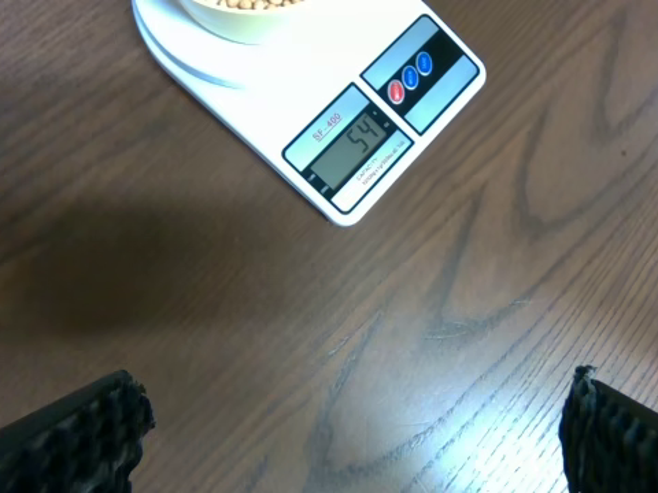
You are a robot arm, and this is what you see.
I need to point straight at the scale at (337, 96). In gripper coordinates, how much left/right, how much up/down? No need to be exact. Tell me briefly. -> Go 1 cm left and 3 cm up.
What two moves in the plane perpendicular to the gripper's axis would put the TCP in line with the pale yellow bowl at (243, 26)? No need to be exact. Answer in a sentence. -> It's 6 cm left and 7 cm up in the gripper's frame.
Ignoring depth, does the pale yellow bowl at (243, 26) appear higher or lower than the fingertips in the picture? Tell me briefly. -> The pale yellow bowl at (243, 26) is higher in the picture.
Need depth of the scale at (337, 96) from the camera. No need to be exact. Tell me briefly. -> The scale sits 28 cm from the camera.
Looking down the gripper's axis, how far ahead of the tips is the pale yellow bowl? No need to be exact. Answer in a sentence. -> Projected onto the approach axis, the distance from the fingertips to the pale yellow bowl comes to 19 cm.
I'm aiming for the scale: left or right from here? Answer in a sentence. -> Compared with the jaws, the scale is off to the left.
